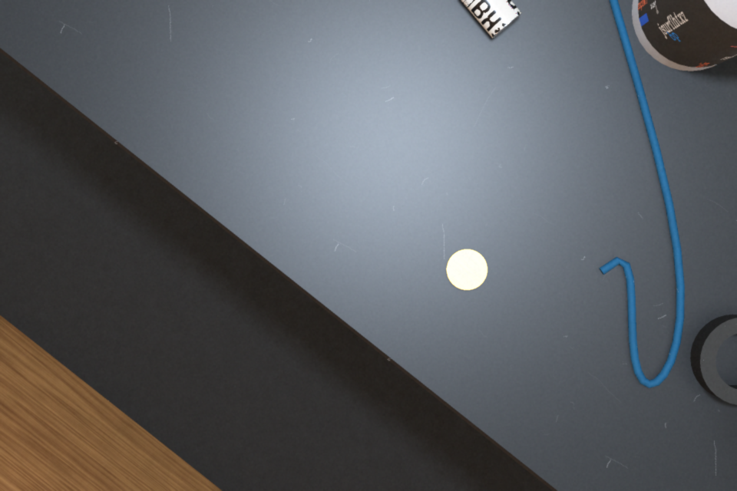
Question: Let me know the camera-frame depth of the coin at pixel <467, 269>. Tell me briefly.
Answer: I'd estimate 0.640 m.

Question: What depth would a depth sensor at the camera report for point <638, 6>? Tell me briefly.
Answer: It's roughly 0.624 m from the lens.

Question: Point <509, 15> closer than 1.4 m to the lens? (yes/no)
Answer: Yes.

